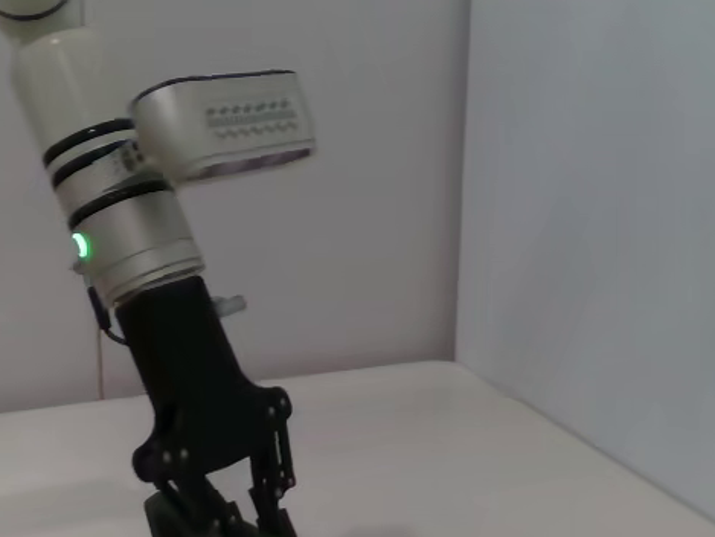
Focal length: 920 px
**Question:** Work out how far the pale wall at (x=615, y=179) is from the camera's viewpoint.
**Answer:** 0.738 m

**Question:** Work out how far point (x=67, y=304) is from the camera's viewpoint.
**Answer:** 0.859 m

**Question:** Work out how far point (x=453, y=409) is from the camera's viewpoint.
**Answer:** 0.874 m

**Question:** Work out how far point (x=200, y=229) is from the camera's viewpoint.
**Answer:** 0.894 m

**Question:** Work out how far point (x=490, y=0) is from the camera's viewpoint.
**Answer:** 0.883 m

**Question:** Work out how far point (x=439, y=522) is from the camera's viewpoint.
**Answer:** 0.655 m

